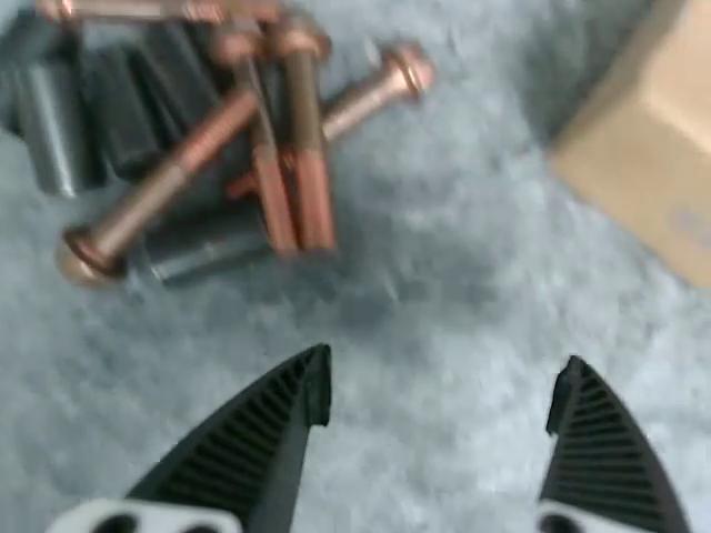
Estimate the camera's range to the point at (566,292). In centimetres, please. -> 15.7 cm
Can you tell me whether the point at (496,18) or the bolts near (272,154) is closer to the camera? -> The bolts near (272,154)
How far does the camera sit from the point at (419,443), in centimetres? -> 15.1 cm
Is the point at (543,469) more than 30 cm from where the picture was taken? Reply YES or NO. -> NO
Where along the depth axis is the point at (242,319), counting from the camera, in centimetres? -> 15.2 cm
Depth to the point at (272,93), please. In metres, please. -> 0.154 m
